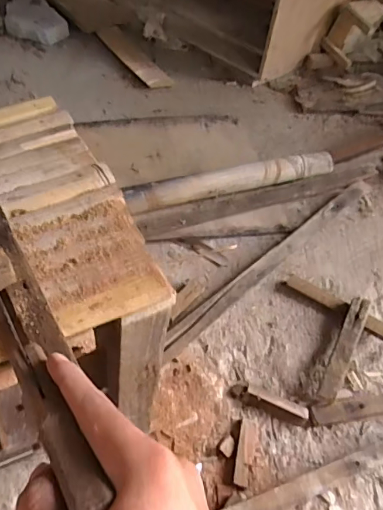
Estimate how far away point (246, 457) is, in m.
0.757
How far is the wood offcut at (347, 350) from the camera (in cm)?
85.1
